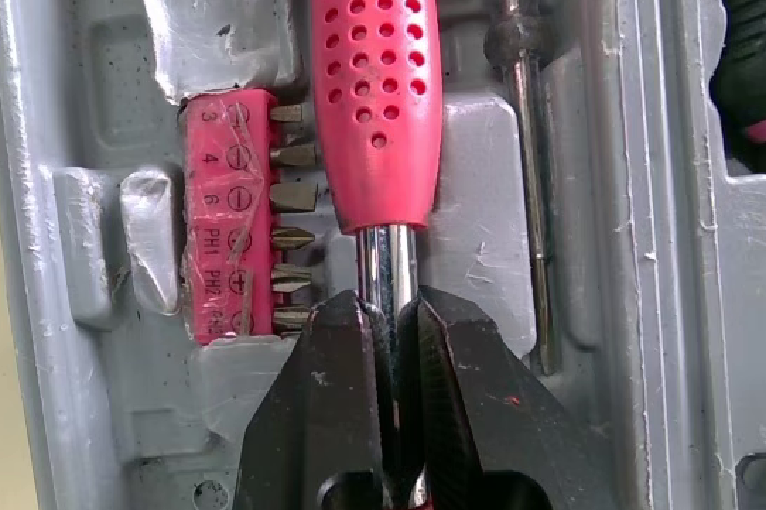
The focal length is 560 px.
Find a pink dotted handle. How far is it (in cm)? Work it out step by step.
Position in the image: (376, 58)
Edges: (314, 79), (440, 73)
Apparent span = √((440 − 314)² + (79 − 73)²) = 126 px
Physical span ≈ 2.1 cm
Distance = focal length × physical span / apparent span = 560 × 2.1 / 126 = 9.3 cm
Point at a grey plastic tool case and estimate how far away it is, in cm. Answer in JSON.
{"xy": [669, 269], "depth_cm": 9.2}
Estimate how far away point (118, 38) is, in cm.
11.3
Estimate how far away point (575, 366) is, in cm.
10.4
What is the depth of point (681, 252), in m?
0.09
